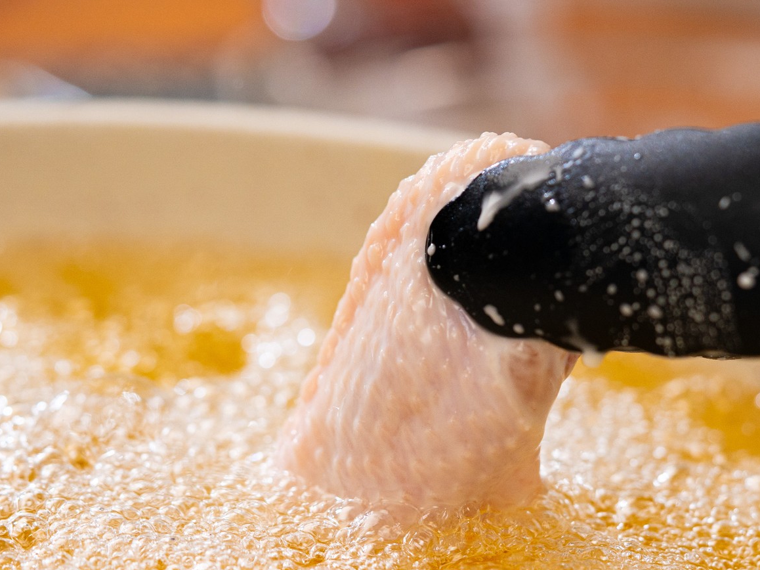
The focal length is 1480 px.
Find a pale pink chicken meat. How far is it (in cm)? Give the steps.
Location: (424, 369)
Edges: (413, 502), (440, 155)
Size in pixels = sqrt((440 - 413)**2 + (502 - 155)**2) = 348 px
Real size ~ 5.5 cm
Distance = focal length * real size / size in pixels = 1480 * 5.5 / 348 = 23.4 cm
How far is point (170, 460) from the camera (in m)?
0.255
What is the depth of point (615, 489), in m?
0.256
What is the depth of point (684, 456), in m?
0.271
